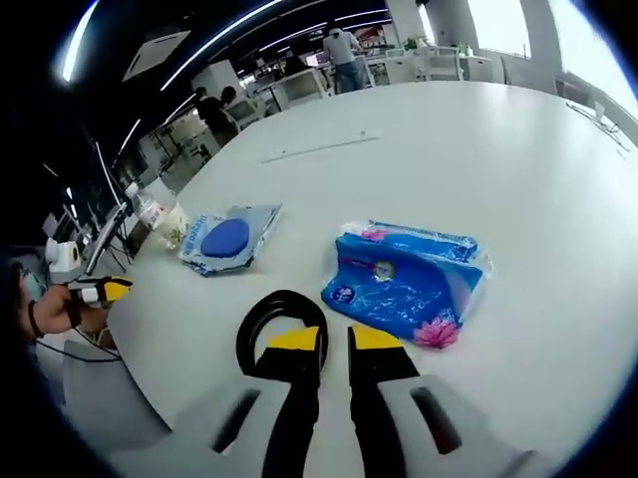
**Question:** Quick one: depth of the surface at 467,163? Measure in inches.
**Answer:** Around 9.9 in.

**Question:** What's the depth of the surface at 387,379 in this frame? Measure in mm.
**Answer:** About 61 mm.

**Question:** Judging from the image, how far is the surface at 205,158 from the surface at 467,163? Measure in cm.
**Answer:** I get 482.5 cm.

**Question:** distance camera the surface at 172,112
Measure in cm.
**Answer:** About 338.4 cm.

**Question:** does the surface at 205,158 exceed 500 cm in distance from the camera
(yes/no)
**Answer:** no

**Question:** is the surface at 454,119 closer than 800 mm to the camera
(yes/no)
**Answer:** yes

